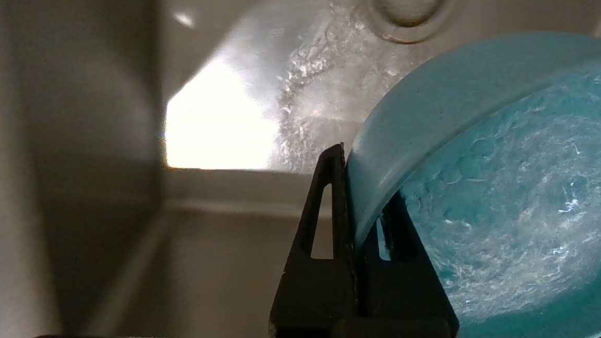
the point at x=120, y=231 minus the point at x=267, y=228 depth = -10.7 centimeters
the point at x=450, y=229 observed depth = 13.9 centimeters
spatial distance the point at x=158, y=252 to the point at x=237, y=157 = 12.3 centimeters
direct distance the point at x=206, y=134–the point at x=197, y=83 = 5.2 centimeters
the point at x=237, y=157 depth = 37.0 centimeters
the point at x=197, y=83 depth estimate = 33.7 centimeters
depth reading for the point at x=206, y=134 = 35.7 centimeters
